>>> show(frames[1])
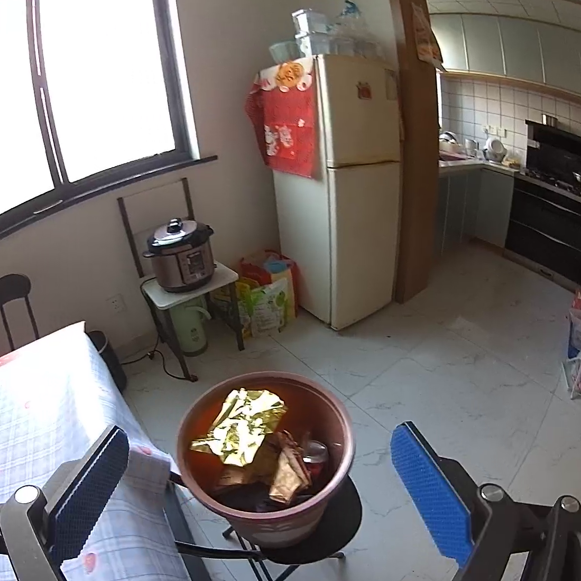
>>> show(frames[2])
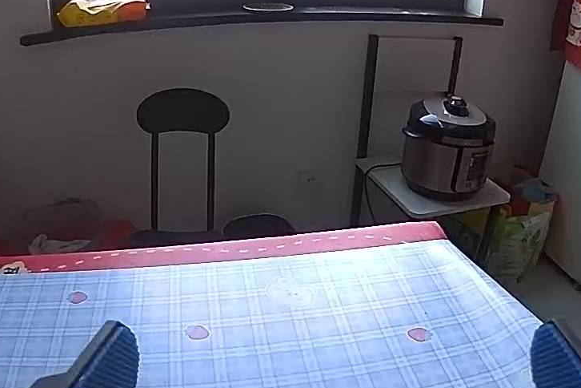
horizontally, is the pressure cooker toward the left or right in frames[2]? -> right
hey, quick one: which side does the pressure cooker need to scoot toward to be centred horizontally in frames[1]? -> right
